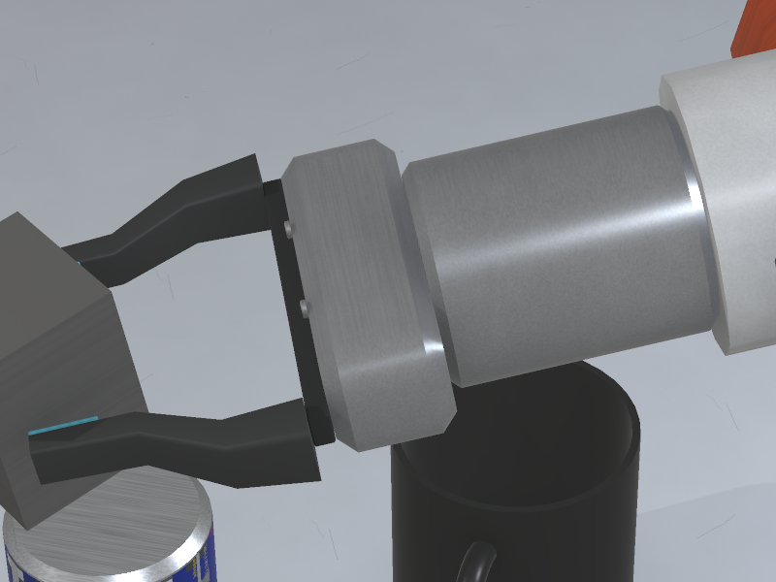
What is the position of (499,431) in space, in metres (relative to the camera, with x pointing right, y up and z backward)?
(0.043, -0.054, -1.164)

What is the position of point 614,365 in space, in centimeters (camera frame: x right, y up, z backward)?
(9.7, -3.2, -129.9)

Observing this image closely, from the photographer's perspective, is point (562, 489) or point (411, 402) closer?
point (411, 402)

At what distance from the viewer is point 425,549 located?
3.614 ft

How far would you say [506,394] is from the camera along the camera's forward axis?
3.781ft

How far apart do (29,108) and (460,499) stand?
17.89 inches

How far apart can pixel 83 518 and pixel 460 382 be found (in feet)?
0.910

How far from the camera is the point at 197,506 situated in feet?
3.514

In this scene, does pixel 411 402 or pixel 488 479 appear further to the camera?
pixel 488 479

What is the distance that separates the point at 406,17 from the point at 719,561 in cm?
40.8

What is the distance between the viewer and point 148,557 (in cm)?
105.2

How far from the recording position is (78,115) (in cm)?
144.7

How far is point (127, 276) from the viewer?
86.5 centimetres

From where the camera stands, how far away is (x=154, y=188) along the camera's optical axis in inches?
55.17

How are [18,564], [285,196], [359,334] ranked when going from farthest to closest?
[18,564] → [285,196] → [359,334]

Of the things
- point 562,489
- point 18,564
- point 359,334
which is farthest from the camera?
point 562,489

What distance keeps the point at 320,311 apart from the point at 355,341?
1.8cm

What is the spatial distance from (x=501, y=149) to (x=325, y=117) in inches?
24.55

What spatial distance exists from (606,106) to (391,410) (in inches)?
26.29

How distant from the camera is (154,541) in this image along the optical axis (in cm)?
105.8

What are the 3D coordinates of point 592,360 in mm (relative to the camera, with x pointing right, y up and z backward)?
(88, -30, -1301)

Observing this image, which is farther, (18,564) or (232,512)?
(232,512)

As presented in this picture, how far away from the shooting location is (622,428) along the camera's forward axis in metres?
1.125
